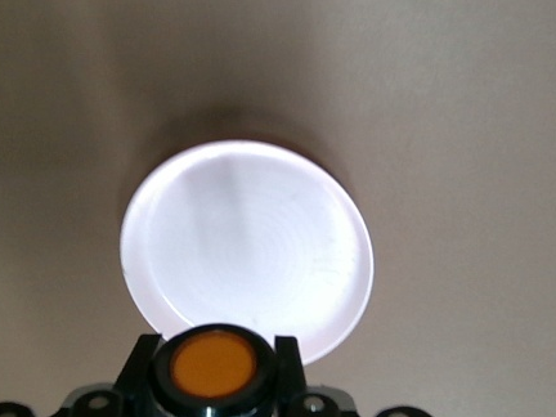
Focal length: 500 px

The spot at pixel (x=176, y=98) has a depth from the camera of 34.6 cm.
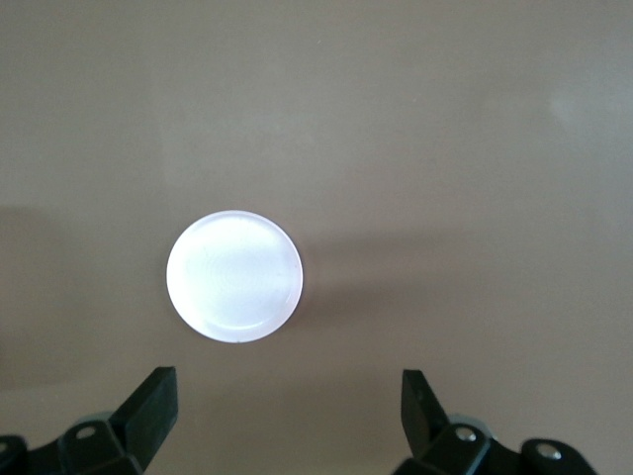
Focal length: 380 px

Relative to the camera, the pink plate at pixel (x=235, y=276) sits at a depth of 54.1 cm.
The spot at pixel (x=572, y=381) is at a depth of 60.0 cm.
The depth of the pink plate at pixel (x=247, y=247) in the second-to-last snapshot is 37.7 cm.
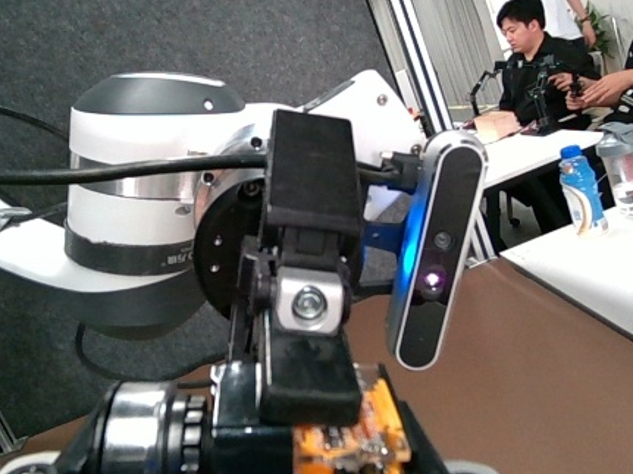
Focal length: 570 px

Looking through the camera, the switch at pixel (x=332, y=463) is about 11.5 cm away.
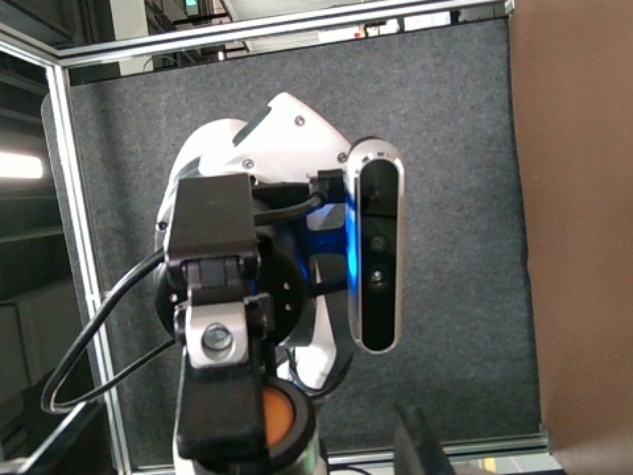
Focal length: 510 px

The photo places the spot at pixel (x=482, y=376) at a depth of 143.3 cm.
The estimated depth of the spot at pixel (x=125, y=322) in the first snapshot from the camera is 41.4 cm.
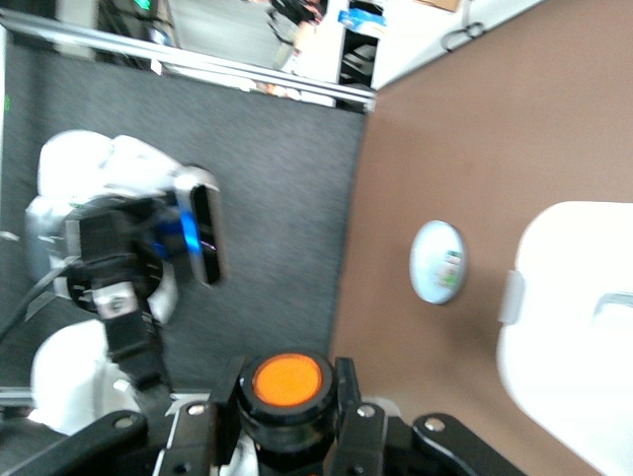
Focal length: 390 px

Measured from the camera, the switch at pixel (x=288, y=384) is 13.2 cm away.
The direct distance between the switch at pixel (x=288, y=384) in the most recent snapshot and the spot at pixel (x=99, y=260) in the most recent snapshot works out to 23.2 cm.
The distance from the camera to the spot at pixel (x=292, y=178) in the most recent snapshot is 148.1 cm.
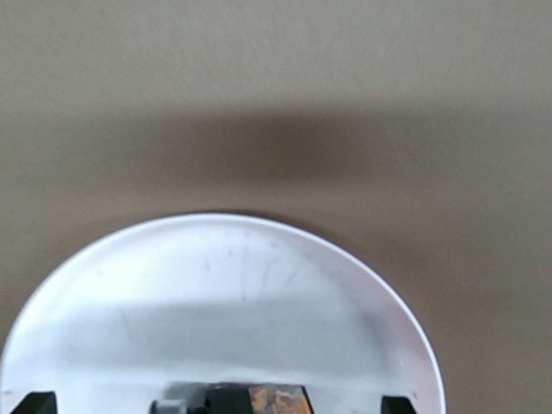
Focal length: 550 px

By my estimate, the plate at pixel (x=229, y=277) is 22.6 cm from the camera.
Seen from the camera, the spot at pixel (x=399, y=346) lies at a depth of 22.7 cm.
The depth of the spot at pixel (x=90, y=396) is 24.0 cm.
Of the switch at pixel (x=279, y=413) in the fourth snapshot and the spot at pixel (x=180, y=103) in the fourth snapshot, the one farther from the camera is the spot at pixel (x=180, y=103) in the fourth snapshot.
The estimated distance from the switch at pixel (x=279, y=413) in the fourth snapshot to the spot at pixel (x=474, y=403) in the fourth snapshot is 139.6 cm.
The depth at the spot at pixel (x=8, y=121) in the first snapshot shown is 36.4 cm.
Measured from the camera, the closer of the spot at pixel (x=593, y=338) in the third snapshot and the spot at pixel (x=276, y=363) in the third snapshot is the spot at pixel (x=276, y=363) in the third snapshot.
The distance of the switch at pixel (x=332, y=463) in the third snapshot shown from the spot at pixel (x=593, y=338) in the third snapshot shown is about 87.1 cm.
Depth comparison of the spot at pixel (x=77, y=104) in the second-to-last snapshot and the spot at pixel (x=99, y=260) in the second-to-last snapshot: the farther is the spot at pixel (x=77, y=104) in the second-to-last snapshot.
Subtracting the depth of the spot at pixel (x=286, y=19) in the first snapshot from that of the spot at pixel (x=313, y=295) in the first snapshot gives 6.3 cm.
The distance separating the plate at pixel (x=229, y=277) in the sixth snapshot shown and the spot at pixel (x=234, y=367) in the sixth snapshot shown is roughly 4.3 cm.
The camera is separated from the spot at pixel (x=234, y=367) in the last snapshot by 23.8 cm.
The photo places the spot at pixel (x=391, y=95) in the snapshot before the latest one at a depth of 125.9 cm.
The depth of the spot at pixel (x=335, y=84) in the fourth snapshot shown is 137.4 cm.
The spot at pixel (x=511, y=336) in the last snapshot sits 23.5 cm from the camera.
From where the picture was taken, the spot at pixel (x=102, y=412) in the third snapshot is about 13.2 cm away.
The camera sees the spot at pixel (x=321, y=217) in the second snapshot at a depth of 53.9 cm.
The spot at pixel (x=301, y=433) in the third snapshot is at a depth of 12.0 cm.
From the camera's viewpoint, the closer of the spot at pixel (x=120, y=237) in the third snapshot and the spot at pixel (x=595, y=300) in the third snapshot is the spot at pixel (x=120, y=237) in the third snapshot.
